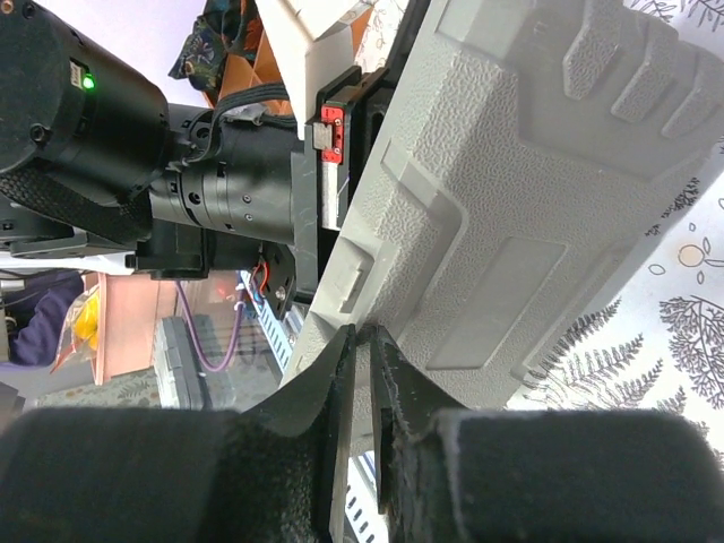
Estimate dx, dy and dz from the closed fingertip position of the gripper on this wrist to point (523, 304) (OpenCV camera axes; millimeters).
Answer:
(63, -7, 26)

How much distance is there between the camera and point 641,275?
0.195 m

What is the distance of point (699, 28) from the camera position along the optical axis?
0.577 ft

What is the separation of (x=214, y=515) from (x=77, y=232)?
0.702ft

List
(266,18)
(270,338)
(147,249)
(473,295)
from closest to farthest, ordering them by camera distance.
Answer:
(266,18), (473,295), (147,249), (270,338)

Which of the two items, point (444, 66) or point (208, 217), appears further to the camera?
point (208, 217)

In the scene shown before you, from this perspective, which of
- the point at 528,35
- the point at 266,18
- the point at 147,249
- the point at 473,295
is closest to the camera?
the point at 528,35

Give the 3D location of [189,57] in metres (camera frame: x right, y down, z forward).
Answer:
(-0.195, -0.243, 0.484)

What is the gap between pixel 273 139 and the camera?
18.1cm

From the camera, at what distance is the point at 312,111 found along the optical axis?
0.152 meters

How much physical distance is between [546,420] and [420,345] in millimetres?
136

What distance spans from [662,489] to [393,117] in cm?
11.8

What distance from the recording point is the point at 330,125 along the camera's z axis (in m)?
0.148

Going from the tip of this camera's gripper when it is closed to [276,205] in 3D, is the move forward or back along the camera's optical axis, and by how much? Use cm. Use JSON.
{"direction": "forward", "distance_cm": 3.3}

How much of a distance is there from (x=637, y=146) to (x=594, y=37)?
1.70 inches

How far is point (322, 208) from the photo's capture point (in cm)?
17.0

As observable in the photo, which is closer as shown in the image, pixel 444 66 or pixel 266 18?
pixel 444 66

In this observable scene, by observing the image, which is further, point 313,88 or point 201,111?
point 201,111

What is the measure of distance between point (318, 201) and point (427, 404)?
0.347ft

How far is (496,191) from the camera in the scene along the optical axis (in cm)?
13.4

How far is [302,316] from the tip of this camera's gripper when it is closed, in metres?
0.317

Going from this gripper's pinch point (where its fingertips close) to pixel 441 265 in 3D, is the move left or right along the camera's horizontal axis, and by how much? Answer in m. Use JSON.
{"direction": "right", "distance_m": 0.025}

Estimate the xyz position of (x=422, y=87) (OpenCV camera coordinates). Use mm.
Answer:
(15, -51, 119)

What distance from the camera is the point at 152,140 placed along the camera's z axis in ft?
0.526

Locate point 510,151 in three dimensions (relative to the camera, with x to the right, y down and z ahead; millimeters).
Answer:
(42, -36, 127)

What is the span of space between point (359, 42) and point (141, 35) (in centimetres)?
39.6

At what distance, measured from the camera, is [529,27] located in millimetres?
108
